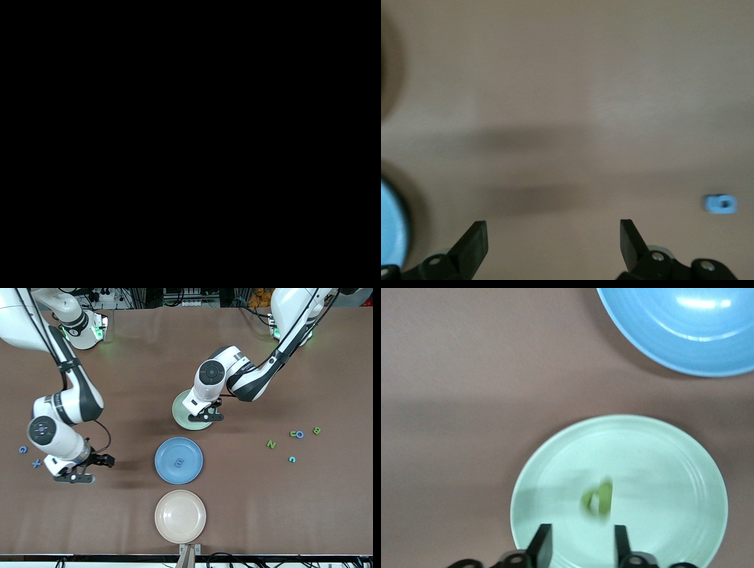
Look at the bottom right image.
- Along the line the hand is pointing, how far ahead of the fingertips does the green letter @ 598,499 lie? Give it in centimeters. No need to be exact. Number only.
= 9
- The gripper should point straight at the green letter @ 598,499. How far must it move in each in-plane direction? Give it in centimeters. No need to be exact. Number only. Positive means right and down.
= [+1, +0]
